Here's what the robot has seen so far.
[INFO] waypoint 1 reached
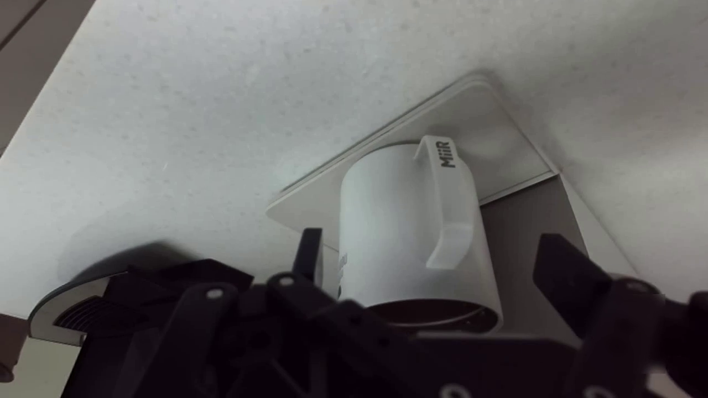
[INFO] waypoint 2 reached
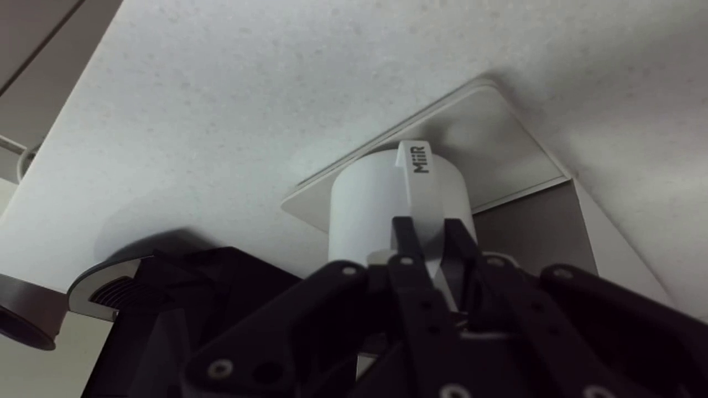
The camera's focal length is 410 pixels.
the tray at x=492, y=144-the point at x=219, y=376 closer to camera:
The point at x=219, y=376.
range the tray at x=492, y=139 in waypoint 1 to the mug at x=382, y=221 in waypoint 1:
3.4 in.
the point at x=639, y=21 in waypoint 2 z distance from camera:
7.5 in.
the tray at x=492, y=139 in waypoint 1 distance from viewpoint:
9.2 in.
